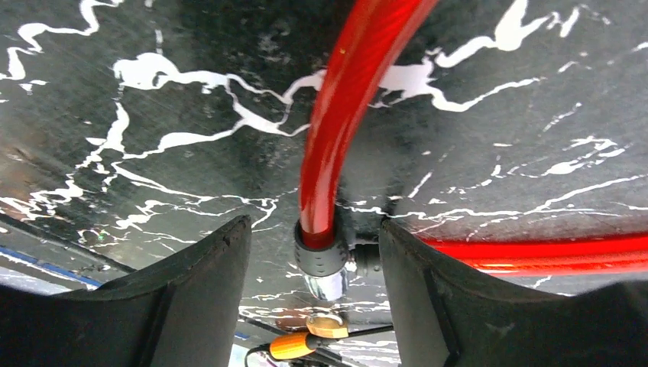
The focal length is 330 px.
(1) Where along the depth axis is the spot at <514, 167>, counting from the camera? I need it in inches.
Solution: 4.2 in
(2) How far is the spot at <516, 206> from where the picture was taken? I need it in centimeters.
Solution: 12.5 cm
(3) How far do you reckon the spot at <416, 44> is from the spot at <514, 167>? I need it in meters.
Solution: 0.058 m
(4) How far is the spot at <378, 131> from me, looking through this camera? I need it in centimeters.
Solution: 10.2 cm
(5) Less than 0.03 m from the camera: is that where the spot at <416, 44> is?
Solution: nope
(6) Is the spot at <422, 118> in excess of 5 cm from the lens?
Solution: yep
